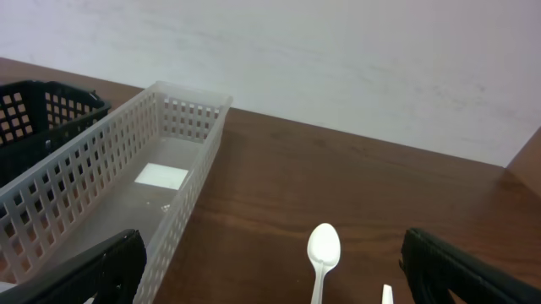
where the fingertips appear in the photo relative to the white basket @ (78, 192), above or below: below
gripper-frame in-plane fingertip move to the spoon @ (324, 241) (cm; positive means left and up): (-6.5, -16.0)
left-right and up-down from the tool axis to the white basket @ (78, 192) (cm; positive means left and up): (19.6, -8.5)
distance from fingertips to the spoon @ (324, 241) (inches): 9.7
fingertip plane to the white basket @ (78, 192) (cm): 16.3
